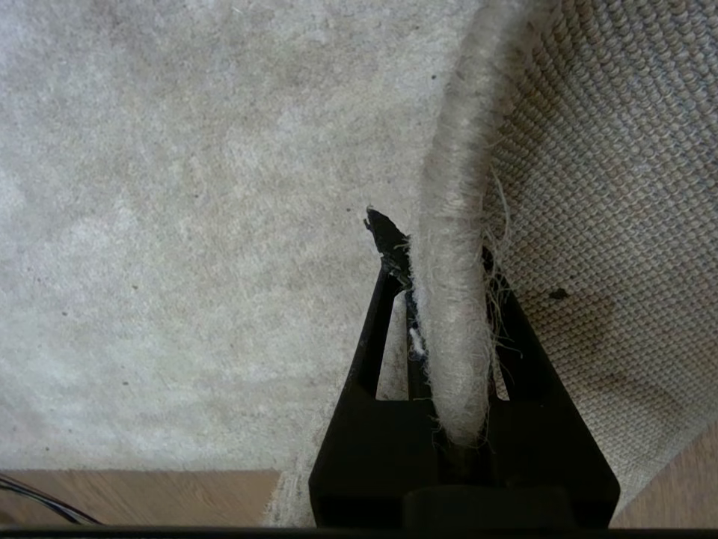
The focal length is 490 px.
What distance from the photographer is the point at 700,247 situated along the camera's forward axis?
4.77 inches

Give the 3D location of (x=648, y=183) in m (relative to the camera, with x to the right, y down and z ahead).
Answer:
(0.075, -0.023, 0.119)

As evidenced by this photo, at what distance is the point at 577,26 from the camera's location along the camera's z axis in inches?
4.19

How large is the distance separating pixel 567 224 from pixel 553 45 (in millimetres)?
46

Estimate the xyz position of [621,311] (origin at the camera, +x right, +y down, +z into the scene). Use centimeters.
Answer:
(7.8, 1.3, 13.5)

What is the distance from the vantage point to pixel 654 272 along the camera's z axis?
127 mm

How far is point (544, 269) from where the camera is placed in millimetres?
135

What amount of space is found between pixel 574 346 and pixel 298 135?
114 mm

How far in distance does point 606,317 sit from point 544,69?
2.90 inches

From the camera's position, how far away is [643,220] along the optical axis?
0.402 feet

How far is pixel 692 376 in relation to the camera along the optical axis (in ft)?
0.45

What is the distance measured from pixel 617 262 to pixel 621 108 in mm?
42

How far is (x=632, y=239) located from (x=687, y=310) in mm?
28

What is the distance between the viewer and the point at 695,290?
0.13 meters

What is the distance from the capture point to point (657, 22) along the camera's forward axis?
103 millimetres

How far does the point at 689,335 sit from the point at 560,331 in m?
0.04

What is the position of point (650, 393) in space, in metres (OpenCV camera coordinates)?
(0.094, 0.040, 0.145)

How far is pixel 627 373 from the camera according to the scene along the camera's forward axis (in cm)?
14.2
